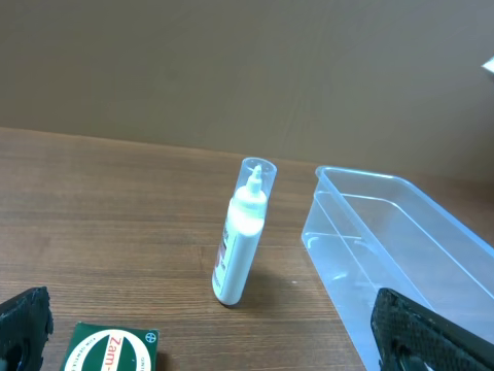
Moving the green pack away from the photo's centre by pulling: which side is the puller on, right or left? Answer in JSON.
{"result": "left"}
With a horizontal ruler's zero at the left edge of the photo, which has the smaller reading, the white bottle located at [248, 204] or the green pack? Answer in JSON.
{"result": "the green pack"}
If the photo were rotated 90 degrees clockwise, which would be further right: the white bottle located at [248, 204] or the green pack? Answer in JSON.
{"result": "the white bottle"}
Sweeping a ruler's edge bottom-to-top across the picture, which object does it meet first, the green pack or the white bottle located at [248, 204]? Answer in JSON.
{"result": "the green pack"}
